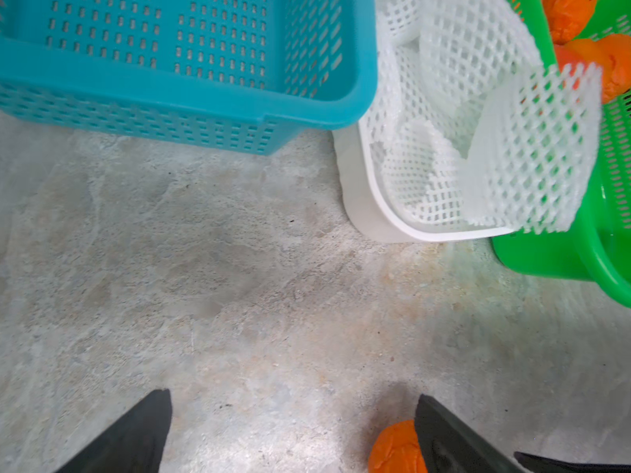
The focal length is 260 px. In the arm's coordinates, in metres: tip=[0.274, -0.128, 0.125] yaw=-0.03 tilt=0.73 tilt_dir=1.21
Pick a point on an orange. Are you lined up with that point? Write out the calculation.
Orange: pixel (395, 454)
Going straight down, the gripper lands at: (255, 351)
Error right in the picture ≈ 0.102 m
Error up in the picture ≈ -0.068 m
Picture right, in the arm's axes = (cos(yaw), sin(yaw)) = (cos(-0.03), sin(-0.03)) = (1.000, -0.030)
Picture up, in the arm's axes = (-sin(yaw), cos(yaw)) = (0.030, 1.000)
Move = error right · picture right + error up · picture up = 0.102 · (1.000, -0.030) + (-0.068) · (0.030, 1.000) = (0.100, -0.071) m
New position = tip + move = (0.274, -0.128) + (0.100, -0.071) = (0.374, -0.199) m
Length of the move = √(0.100² + (-0.071)²) = 0.123 m
Lined up (within 0.02 m)? 0.123 ≥ 0.02, so no
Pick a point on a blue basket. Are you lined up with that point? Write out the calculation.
Blue basket: pixel (287, 54)
Going straight down, the gripper lands at: (255, 351)
Error right in the picture ≈ 0.016 m
Error up in the picture ≈ 0.229 m
Picture right, in the arm's axes = (cos(yaw), sin(yaw)) = (cos(-0.03), sin(-0.03)) = (1.000, -0.030)
Picture up, in the arm's axes = (-sin(yaw), cos(yaw)) = (0.030, 1.000)
Move = error right · picture right + error up · picture up = 0.016 · (1.000, -0.030) + 0.229 · (0.030, 1.000) = (0.023, 0.229) m
New position = tip + move = (0.274, -0.128) + (0.023, 0.229) = (0.297, 0.101) m
Length of the move = √(0.023² + 0.229²) = 0.230 m
Lined up (within 0.02 m)? 0.230 ≥ 0.02, so no
